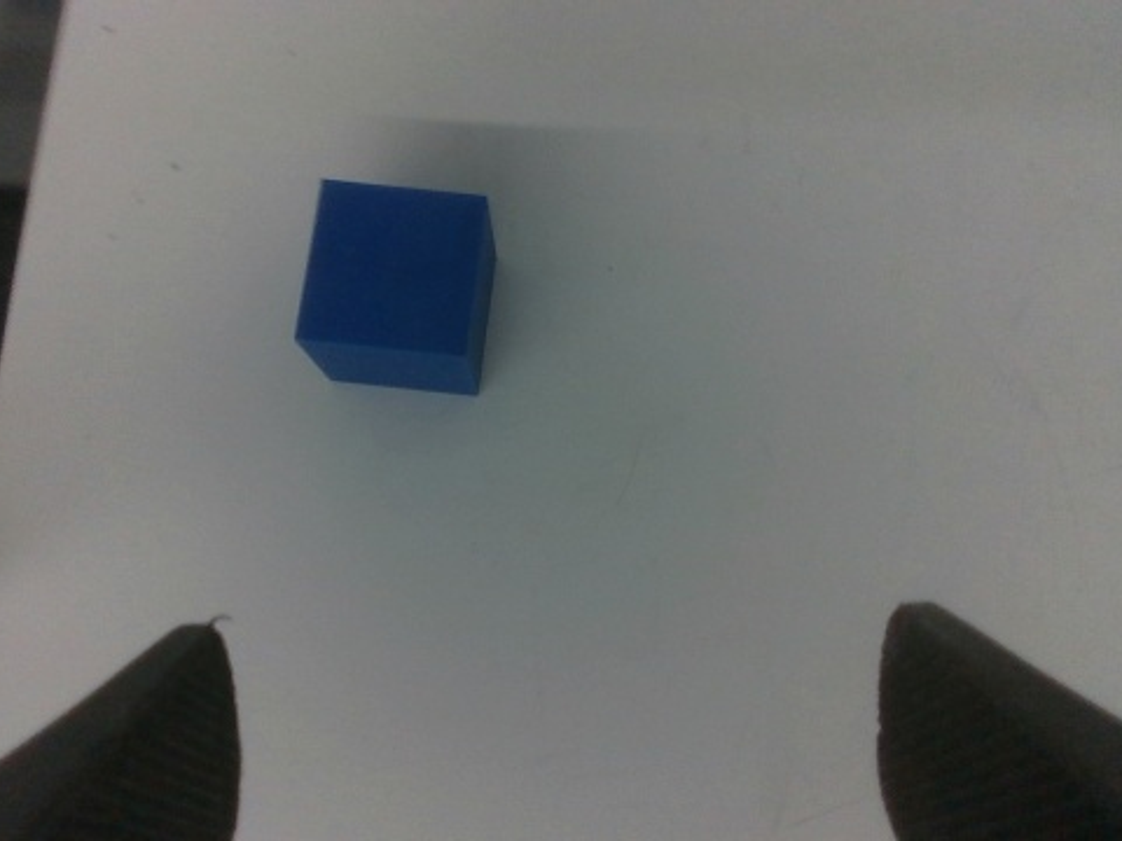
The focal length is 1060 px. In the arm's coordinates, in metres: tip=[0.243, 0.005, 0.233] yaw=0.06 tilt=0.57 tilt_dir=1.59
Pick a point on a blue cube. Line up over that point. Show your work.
Blue cube: pixel (391, 330)
Going straight down, the gripper lands at: (528, 660)
Offset right in the picture ≈ -0.036 m
Offset up in the picture ≈ 0.092 m
Picture right, in the arm's axes = (cos(yaw), sin(yaw)) = (cos(0.06), sin(0.06)) = (0.998, 0.060)
Picture up, in the arm's axes = (-sin(yaw), cos(yaw)) = (-0.060, 0.998)
Move = offset right × picture right + offset up × picture up = -0.036 × (0.998, 0.060) + 0.092 × (-0.060, 0.998) = (-0.041, 0.090) m
Goal = tip + move = (0.243, 0.005) + (-0.041, 0.090) = (0.202, 0.095) m
Distance to move = √((-0.041)² + 0.090²) = 0.099 m
Lined up before moving (within 0.02 m)? 0.099 ≥ 0.02, so no
